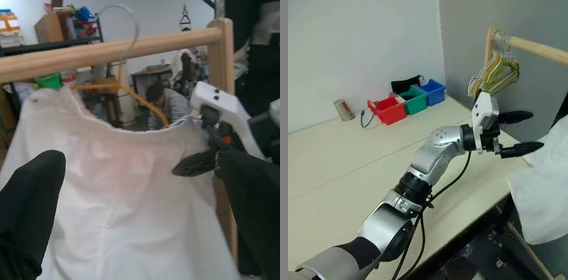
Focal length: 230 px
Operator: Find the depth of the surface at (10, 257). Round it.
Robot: Roughly 6 centimeters.
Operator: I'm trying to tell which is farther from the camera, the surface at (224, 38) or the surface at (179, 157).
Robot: It would be the surface at (224, 38).
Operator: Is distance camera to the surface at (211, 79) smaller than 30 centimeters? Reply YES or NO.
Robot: NO
